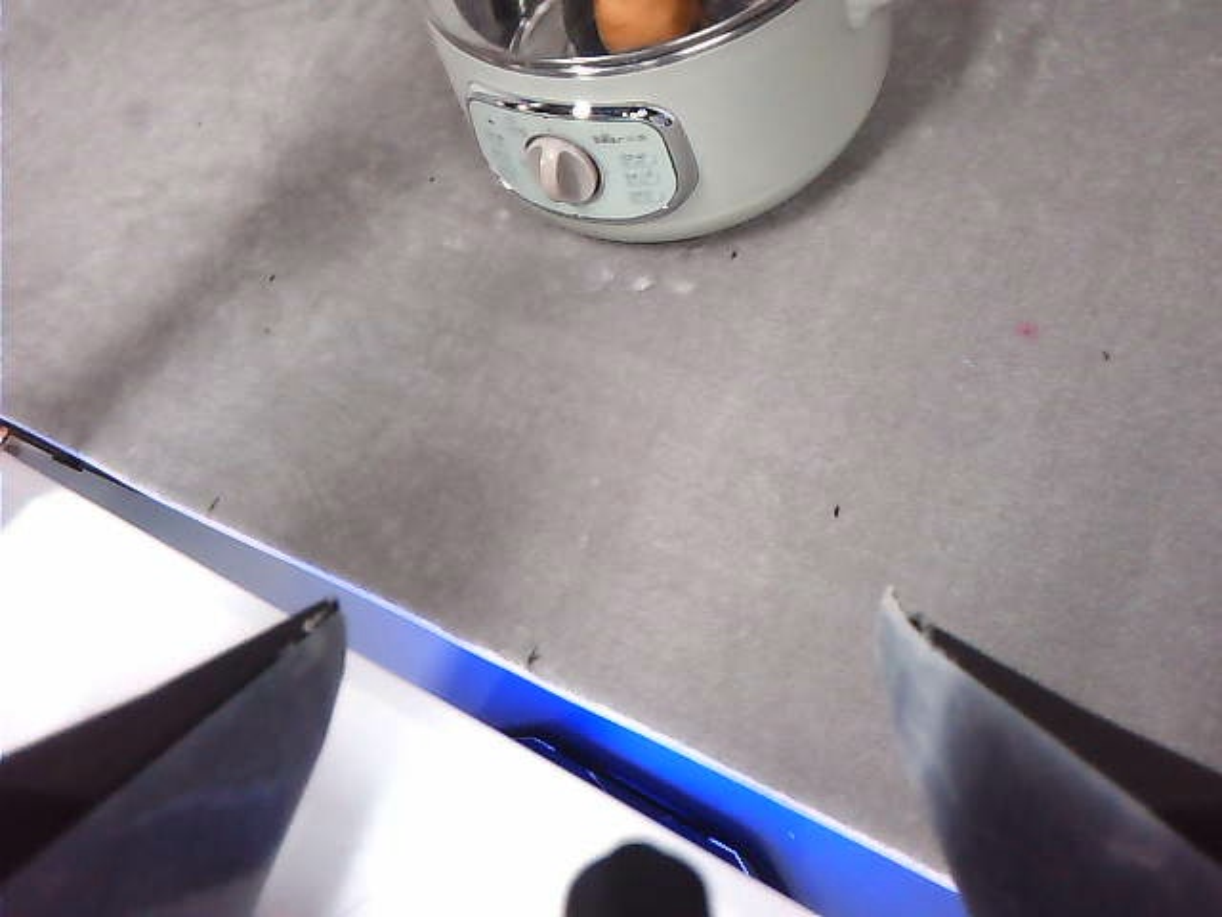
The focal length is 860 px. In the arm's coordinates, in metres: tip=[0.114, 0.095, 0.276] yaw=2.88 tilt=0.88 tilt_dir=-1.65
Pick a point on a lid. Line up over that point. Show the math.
Lid: at (554, 37)
Going straight down, the gripper lands at: (752, 806)
Gap right in the image ≈ -0.083 m
Gap up in the image ≈ 0.401 m
Image right, in the arm's axes = (cos(yaw), sin(yaw)) = (cos(2.88), sin(2.88)) = (-0.966, 0.259)
Image up, in the arm's axes = (-sin(yaw), cos(yaw)) = (-0.259, -0.966)
Move = gap right · image right + gap up · image up = -0.083 · (-0.966, 0.259) + 0.401 · (-0.259, -0.966) = (-0.024, -0.409) m
New position = tip + move = (0.114, 0.095) + (-0.024, -0.409) = (0.090, -0.314) m
Distance to move = √((-0.024)² + (-0.409)²) = 0.410 m
Already lined up (within 0.02 m)? 0.410 ≥ 0.02, so no
